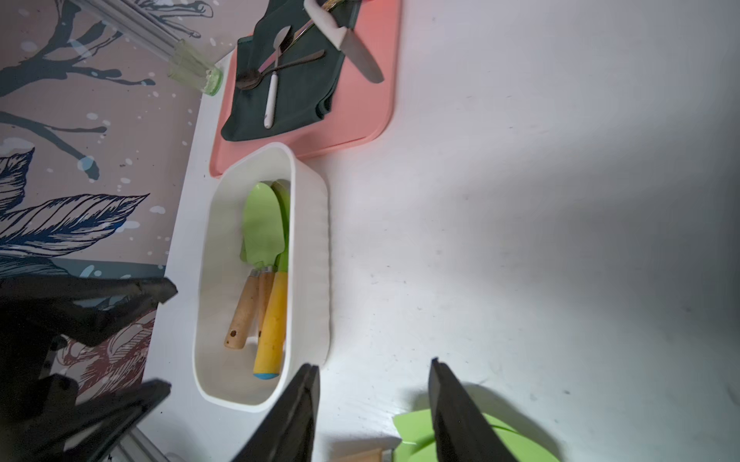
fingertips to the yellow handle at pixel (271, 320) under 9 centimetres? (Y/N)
N.
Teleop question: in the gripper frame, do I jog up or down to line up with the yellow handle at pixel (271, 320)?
Down.
